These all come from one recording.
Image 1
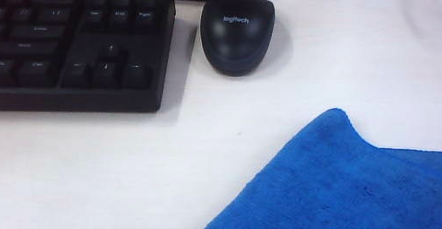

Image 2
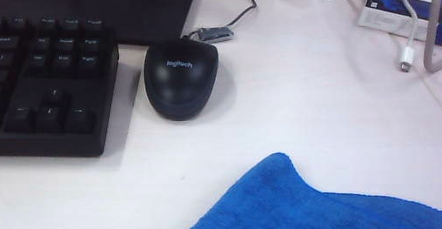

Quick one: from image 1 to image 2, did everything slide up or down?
down

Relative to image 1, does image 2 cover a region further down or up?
up

